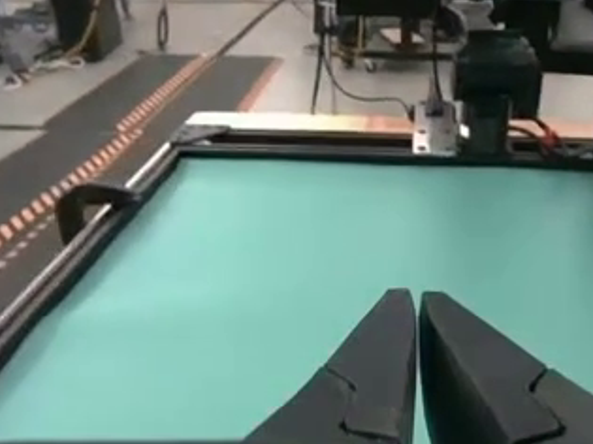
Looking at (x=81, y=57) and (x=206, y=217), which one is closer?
(x=206, y=217)

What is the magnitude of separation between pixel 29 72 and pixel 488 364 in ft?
15.546

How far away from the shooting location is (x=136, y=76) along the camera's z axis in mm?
4150

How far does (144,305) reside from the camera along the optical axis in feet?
1.701

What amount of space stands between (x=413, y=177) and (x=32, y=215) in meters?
2.245

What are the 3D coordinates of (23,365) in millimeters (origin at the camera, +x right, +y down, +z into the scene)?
(-196, 104, 466)

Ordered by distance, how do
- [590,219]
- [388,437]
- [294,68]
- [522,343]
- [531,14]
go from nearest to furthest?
[388,437], [522,343], [590,219], [531,14], [294,68]

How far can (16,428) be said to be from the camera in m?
0.415

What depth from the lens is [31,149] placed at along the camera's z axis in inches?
125.24

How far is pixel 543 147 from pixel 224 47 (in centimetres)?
407.9

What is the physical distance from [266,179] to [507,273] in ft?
0.998

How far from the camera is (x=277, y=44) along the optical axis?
4469 mm

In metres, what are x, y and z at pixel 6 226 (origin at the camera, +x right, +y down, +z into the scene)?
(-1.125, 0.017, 2.514)

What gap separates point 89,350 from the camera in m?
0.475

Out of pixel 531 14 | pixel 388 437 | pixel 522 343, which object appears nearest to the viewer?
pixel 388 437

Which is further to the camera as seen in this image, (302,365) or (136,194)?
(136,194)

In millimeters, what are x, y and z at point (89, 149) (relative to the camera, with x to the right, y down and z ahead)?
(-1013, -360, 3132)

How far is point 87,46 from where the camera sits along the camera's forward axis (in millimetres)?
4503

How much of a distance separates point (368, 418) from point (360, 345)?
1.9cm

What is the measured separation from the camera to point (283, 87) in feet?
11.885

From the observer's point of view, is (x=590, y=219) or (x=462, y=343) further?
(x=590, y=219)

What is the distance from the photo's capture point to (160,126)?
130.79 inches
